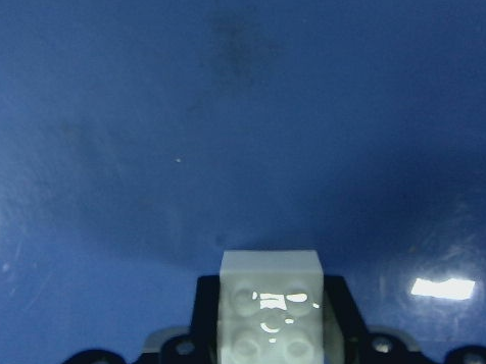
> How much should the hand move in the plane perpendicular to the gripper's axis to point right at the block at (271, 290), in mm? Roughly is fine.
left 3 millimeters / up 11 millimeters
